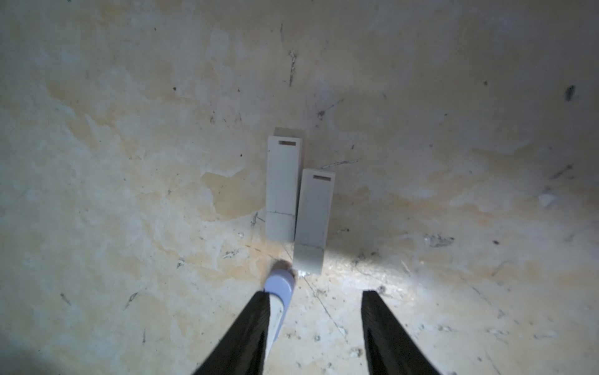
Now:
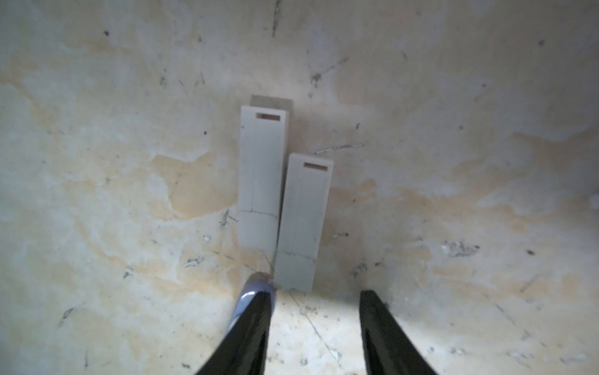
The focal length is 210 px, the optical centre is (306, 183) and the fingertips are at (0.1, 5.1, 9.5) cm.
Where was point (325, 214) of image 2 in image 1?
[330, 214]
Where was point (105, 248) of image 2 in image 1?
[164, 244]
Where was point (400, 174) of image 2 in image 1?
[387, 182]
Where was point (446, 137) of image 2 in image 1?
[420, 153]
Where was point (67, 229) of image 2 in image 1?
[137, 229]
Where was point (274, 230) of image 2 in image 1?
[292, 227]
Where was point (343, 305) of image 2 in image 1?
[347, 288]
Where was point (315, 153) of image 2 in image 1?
[322, 168]
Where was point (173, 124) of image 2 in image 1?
[218, 150]
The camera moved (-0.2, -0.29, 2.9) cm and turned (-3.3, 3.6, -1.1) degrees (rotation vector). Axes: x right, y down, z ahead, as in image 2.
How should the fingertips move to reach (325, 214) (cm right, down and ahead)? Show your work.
Match in image 1: (330, 214)
Lens distortion: small
With the camera's turn undone = (330, 214) rotated by (3.3, -3.6, 1.1) degrees = (316, 202)
Shift in y = 202 - 214 = -12 px
Pixels from centre = 202 - 183 = 19 px
Depth = (focal length * move down - pixels from centre * move ahead) / shift = (210 * (-0.29) - 19 * 2.9) / (-12) = (-60.9 - 55.1) / (-12) = -116 / (-12) = 9.7 cm
Right of the camera = (x - centre x) * depth / focal length = (325 - 306) * 9.7 / 210 = 0.9 cm
Down from the camera = (y - centre y) * depth / focal length = (214 - 183) * 9.7 / 210 = 1.4 cm
Offset = (right, down, depth) - fingertips = (0.9, 1.4, 9.7) - (0.1, 5.1, 9.5) = (0.8, -3.7, 0.2) cm
Between the fingers? no
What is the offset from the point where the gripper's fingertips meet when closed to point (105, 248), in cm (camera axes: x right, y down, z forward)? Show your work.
Match in image 1: (164, 244)
Lens distortion: small
With the camera's turn undone = (164, 244) rotated by (3.3, -3.6, 1.1) degrees = (145, 231)
Shift in x = 145 - 105 = 40 px
Pixels from centre = 145 - 306 = -161 px
Depth = (focal length * move right - pixels from centre * move ahead) / shift = (210 * (-0.2) - (-161) * 2.9) / 40 = (-42 - (-466.9)) / 40 = 424.9 / 40 = 10.6 cm
Right of the camera ~ -10.2 cm
Down from the camera ~ 3.1 cm
Offset = (right, down, depth) - fingertips = (-10.2, 3.1, 10.6) - (0.1, 5.1, 9.5) = (-10.3, -2.0, 1.1) cm
Between the fingers? no
